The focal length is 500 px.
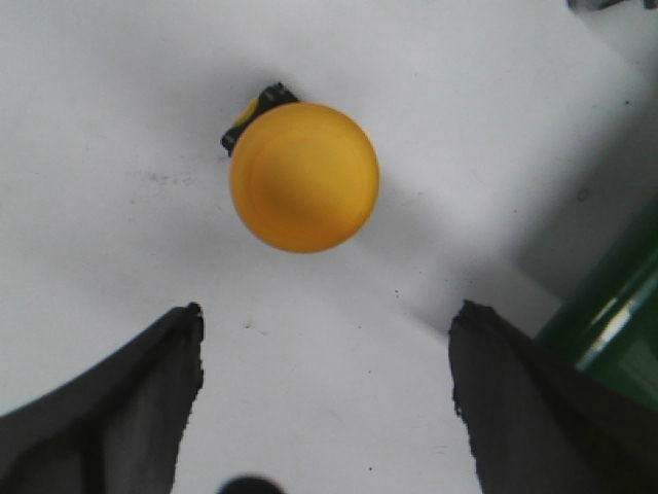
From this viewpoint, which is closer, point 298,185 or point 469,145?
point 298,185

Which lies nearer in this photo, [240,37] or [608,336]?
[608,336]

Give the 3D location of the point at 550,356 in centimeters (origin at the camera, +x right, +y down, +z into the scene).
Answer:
(4.0, 2.4, 9.2)

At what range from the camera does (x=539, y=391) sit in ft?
0.27

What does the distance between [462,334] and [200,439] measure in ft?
0.52

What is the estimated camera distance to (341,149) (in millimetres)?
123

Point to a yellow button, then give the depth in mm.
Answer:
(303, 178), 124 mm

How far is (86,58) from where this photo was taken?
0.18 m

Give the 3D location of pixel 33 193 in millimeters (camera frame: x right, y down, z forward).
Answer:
(-110, -11, 189)

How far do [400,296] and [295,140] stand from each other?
0.397 feet

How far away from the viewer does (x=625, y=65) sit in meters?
0.21

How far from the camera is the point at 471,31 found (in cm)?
19.5

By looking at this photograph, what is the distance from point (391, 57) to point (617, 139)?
0.10 m

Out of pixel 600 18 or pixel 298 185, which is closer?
pixel 298 185

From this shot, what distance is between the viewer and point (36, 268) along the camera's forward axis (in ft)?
0.65

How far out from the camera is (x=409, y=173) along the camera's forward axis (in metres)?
0.21

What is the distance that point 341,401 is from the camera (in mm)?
234

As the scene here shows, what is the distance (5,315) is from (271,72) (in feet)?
0.46
